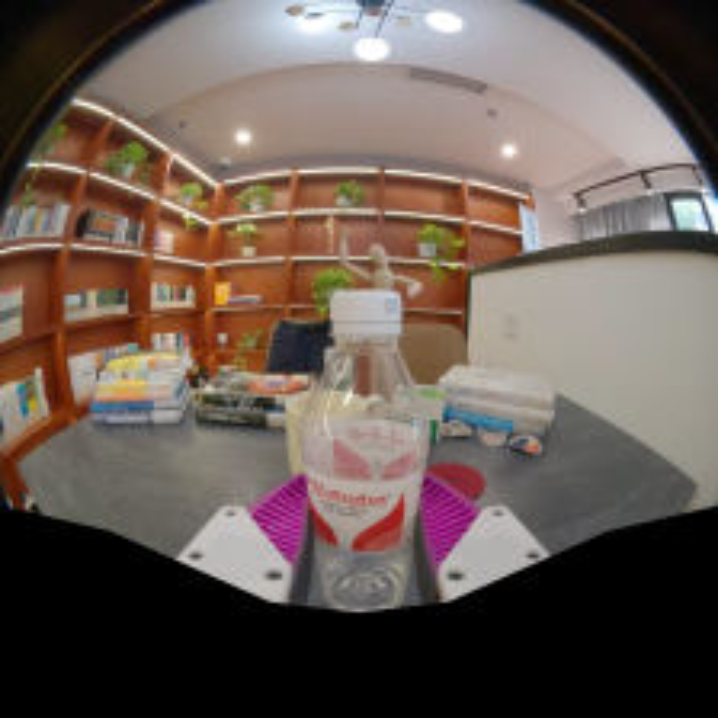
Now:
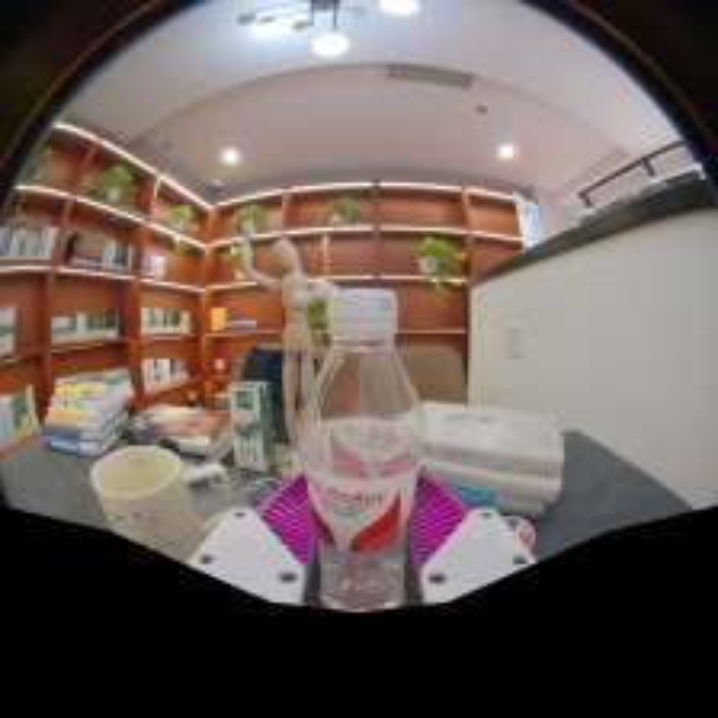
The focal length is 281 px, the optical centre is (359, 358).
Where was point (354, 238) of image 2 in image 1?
[358, 221]
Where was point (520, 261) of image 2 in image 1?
[521, 261]
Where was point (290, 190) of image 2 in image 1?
[297, 172]
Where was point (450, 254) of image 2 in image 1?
[448, 241]
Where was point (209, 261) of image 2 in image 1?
[215, 237]
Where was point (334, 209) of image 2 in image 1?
[341, 193]
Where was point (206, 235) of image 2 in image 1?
[213, 212]
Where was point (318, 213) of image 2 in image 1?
[325, 195]
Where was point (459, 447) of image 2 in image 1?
[490, 390]
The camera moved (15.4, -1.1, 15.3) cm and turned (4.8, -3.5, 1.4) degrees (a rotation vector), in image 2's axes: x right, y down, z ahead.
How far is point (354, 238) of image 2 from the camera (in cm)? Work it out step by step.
In image 1: (358, 221)
Lens distortion: too large to triangulate
Estimated depth ≈ 229.0 cm
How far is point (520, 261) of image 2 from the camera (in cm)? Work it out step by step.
In image 1: (521, 261)
Lens distortion: too large to triangulate
Estimated depth ≈ 67.8 cm
